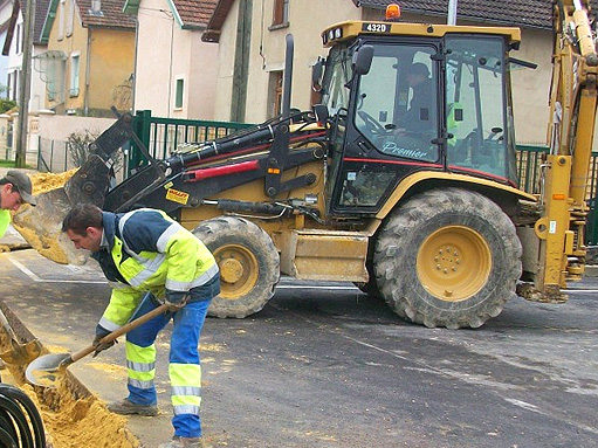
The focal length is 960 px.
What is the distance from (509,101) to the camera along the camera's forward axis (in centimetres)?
1060

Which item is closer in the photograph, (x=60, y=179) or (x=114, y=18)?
(x=60, y=179)

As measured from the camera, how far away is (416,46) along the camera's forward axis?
33.4ft

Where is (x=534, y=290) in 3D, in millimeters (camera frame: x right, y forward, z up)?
(2557, 10525, -726)

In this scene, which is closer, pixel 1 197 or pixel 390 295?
pixel 1 197

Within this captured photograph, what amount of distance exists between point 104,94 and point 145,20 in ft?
23.5

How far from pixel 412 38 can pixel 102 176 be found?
3.57 metres

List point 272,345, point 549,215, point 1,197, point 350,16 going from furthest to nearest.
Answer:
point 350,16 > point 549,215 > point 272,345 > point 1,197

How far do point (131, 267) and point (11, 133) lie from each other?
34.8 m

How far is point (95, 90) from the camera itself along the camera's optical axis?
39179mm

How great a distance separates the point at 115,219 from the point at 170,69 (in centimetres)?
2531

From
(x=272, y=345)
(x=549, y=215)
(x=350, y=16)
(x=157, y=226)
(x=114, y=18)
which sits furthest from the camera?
(x=114, y=18)

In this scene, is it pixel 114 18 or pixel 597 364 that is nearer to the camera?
pixel 597 364

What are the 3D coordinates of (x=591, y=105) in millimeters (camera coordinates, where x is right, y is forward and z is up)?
(3176, 10527, 1284)

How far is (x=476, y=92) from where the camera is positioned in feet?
34.3

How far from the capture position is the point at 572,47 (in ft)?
35.5

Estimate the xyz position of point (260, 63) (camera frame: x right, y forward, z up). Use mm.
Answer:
(-984, 24435, 4083)

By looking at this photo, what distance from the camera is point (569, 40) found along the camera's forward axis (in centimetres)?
1088

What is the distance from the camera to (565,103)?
10645mm

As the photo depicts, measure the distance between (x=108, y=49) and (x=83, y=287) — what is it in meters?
29.5

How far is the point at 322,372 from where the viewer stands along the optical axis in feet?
26.0

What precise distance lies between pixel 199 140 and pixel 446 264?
143 inches

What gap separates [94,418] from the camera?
20.3ft
